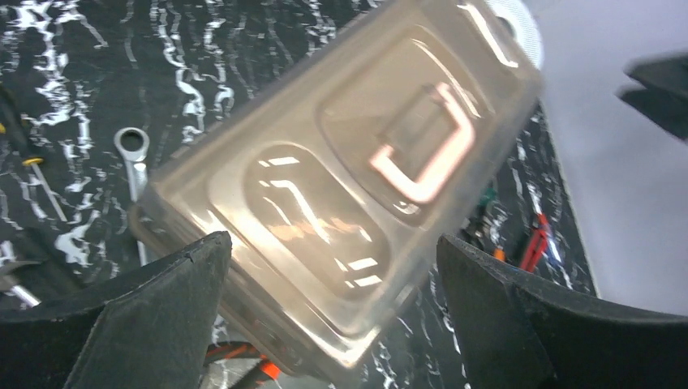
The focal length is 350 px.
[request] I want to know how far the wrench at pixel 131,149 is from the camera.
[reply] Around 39 cm
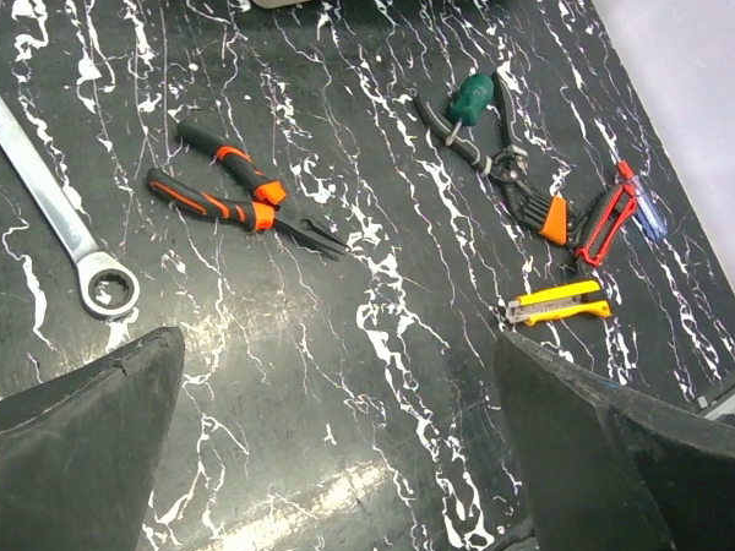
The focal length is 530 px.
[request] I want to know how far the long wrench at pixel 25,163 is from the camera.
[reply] Around 34 cm
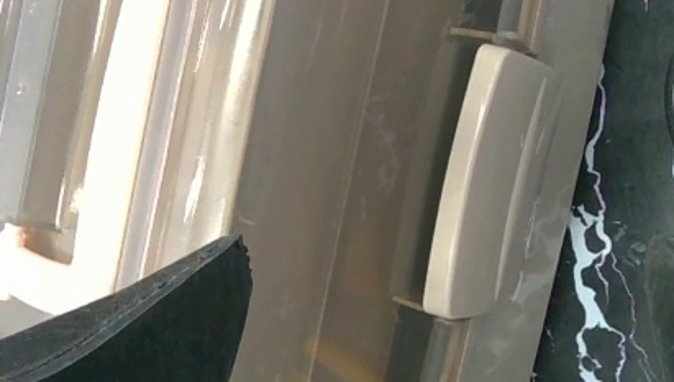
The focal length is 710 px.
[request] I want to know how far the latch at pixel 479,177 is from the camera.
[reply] Around 22 cm
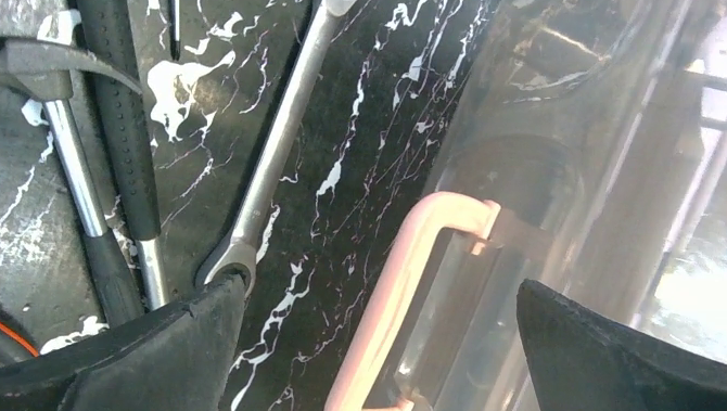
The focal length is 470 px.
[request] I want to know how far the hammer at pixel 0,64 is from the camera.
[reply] Around 18 cm
